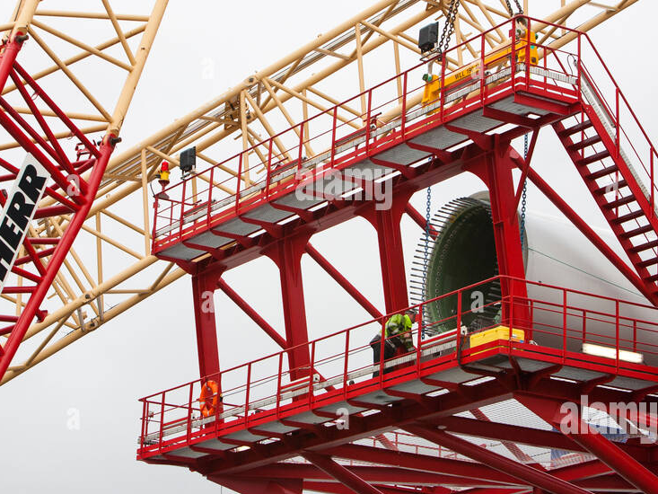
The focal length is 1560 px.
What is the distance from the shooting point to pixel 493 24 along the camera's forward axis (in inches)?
1835

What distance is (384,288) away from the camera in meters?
37.3

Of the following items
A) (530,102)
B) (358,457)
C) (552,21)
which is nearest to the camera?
(530,102)

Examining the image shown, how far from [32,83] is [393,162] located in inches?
364

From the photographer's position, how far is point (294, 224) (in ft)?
132

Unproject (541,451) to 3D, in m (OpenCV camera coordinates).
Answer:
(6.00, 5.75, 44.02)

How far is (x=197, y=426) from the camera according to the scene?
4037 cm

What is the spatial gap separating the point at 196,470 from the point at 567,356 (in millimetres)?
13350

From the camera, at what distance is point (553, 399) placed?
33623 millimetres

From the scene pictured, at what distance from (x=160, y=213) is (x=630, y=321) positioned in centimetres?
1467

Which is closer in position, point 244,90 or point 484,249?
point 484,249

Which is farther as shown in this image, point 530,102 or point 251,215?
point 251,215

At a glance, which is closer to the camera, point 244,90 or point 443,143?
point 443,143

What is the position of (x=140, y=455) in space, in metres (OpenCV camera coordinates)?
(-4.99, 5.53, 41.49)

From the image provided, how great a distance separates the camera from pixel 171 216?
4313 centimetres

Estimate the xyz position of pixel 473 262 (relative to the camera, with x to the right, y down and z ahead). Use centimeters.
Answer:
(350, 38, 3779)

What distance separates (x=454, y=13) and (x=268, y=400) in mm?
10553

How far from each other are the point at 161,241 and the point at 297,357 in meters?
5.86

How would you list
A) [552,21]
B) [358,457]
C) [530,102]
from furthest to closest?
[552,21], [358,457], [530,102]

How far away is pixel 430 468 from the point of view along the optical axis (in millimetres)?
39079

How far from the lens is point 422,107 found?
118 feet

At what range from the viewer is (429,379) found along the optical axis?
33.4 meters

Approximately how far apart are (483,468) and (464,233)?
6181 millimetres
